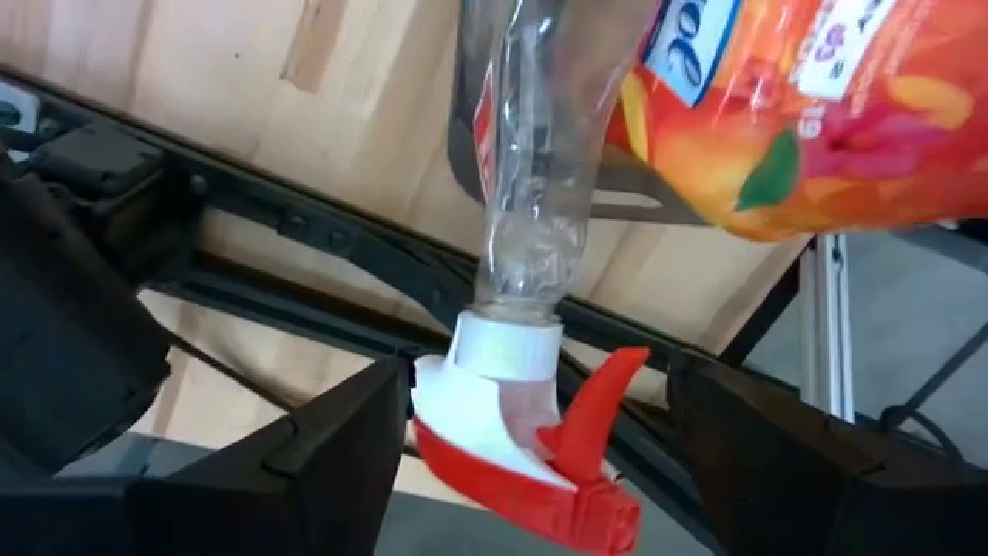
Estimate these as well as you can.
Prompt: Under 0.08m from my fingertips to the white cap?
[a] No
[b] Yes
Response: [b]

